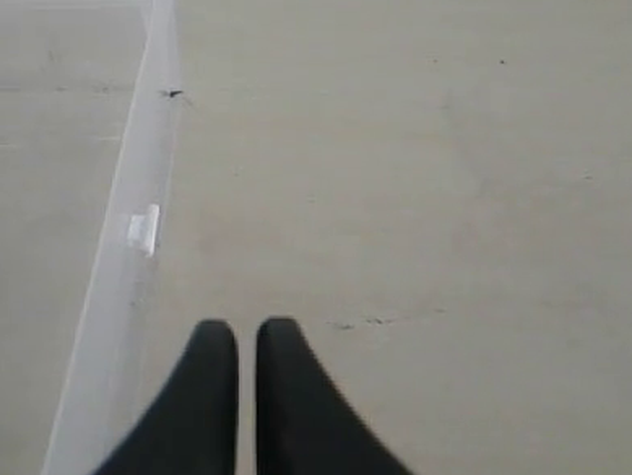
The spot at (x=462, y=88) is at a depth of 50.7 cm.
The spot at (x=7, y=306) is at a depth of 33.8 cm.
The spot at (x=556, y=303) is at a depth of 36.6 cm.
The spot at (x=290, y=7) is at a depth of 58.5 cm.
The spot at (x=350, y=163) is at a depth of 43.7 cm.
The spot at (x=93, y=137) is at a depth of 43.2 cm.
